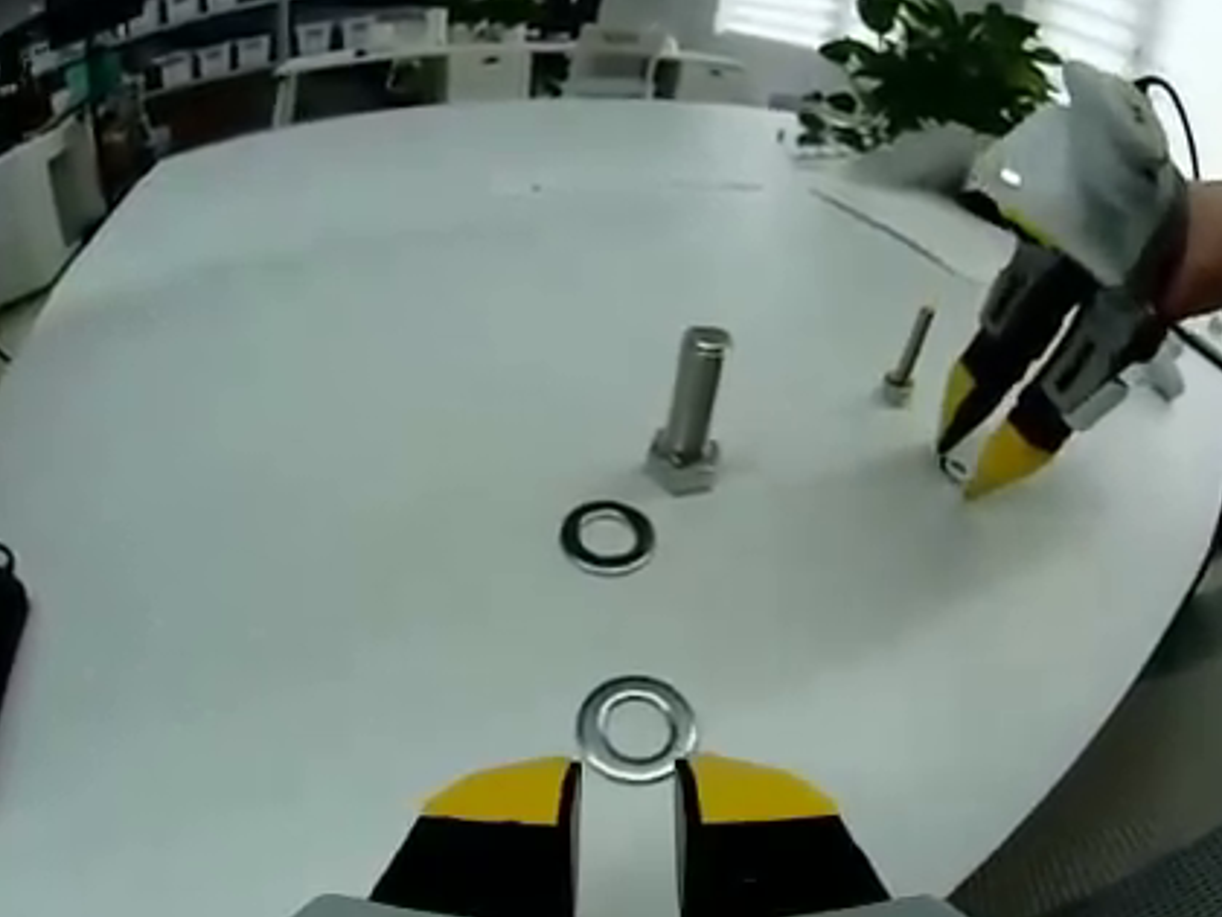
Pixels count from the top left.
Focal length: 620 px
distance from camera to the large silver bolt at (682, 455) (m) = 0.253
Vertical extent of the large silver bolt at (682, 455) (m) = 0.068
